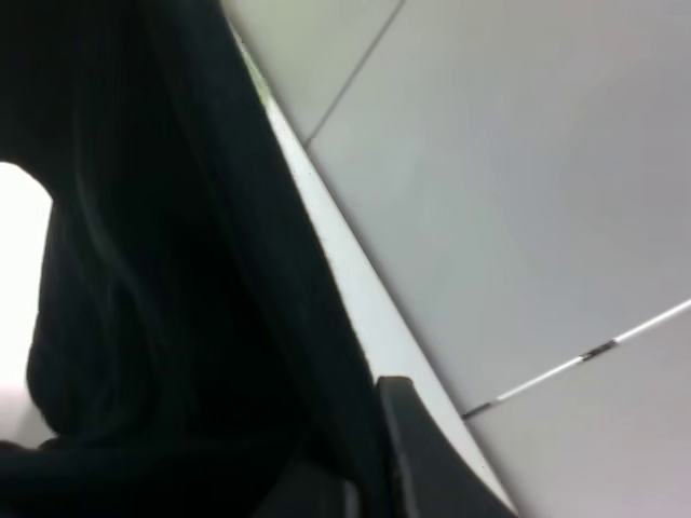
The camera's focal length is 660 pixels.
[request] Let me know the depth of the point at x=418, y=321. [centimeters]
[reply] 80.8 centimeters
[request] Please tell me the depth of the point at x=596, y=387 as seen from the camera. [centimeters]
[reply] 65.3 centimeters
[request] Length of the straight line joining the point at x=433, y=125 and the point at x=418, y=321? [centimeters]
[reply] 24.0 centimeters
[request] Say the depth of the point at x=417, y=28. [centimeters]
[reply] 70.5 centimeters
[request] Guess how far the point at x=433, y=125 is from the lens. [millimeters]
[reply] 717 millimeters
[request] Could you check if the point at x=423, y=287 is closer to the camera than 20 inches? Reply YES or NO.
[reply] NO
